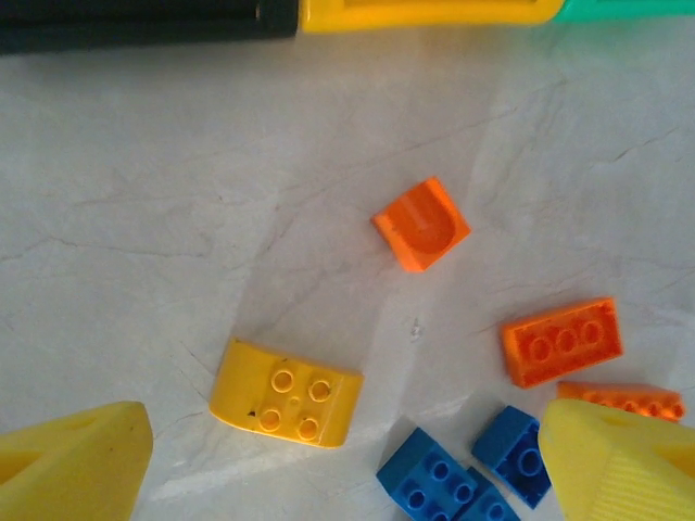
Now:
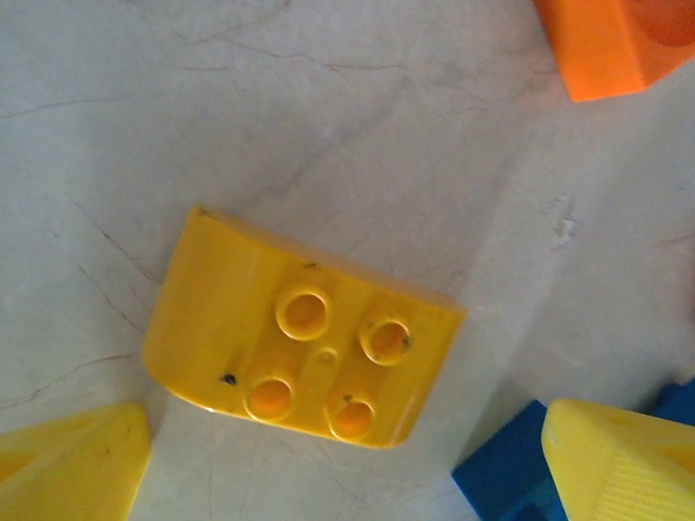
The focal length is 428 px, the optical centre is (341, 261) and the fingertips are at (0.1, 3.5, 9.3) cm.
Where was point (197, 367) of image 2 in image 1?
[236, 409]
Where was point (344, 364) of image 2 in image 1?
[303, 403]
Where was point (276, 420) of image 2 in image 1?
[273, 431]
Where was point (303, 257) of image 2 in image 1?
[281, 357]
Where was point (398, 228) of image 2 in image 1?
[328, 339]
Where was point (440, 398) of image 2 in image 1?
[363, 428]
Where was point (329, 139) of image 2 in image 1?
[291, 302]
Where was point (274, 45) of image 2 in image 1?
[264, 265]
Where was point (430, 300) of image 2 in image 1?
[343, 372]
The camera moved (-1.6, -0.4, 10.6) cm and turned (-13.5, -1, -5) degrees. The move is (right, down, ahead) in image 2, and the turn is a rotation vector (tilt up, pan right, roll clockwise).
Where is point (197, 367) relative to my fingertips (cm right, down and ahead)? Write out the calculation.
In image 1: (236, 409)
Lens distortion: small
Without the rotation = (236, 409) rotated by (13.5, 1, 5) degrees = (241, 294)
Disparity in y = 294 − 367 = -73 px
Pixels from centre = 294 − 261 = 33 px
Depth = (focal length × move down − pixels from centre × move ahead) ÷ disparity = (428 × (-0.4) − 33 × 10.6) ÷ (-73) = (-171.2 − 349.8) ÷ (-73) = -521 ÷ (-73) = 7.1 cm
Right of the camera = (x − centre x) × depth ÷ focal length = (197 − 341) × 7.1 ÷ 428 = -2.4 cm
Down from the camera = (y − centre y) × depth ÷ focal length = (367 − 261) × 7.1 ÷ 428 = 1.8 cm
Offset = (right, down, depth) − fingertips = (-2.4, 1.8, 7.1) − (0.1, 3.5, 9.3) = (-2.5, -1.7, -2.2) cm
If I closed now, would that point be between the fingertips? no
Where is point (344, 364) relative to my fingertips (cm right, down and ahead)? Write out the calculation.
In image 1: (303, 403)
Lens distortion: small
Without the rotation = (303, 403) rotated by (13.5, 1, 5) degrees = (305, 294)
Disparity in y = 294 − 364 = -70 px
Pixels from centre = 294 − 261 = 33 px
Depth = (focal length × move down − pixels from centre × move ahead) ÷ disparity = (428 × (-0.4) − 33 × 10.6) ÷ (-70) = (-171.2 − 349.8) ÷ (-70) = -521 ÷ (-70) = 7.4 cm
Right of the camera = (x − centre x) × depth ÷ focal length = (344 − 341) × 7.4 ÷ 428 = 0.1 cm
Down from the camera = (y − centre y) × depth ÷ focal length = (364 − 261) × 7.4 ÷ 428 = 1.8 cm
Offset = (right, down, depth) − fingertips = (0.1, 1.8, 7.4) − (0.1, 3.5, 9.3) = (0.0, -1.7, -1.9) cm
If I closed now, would that point be between the fingertips? no
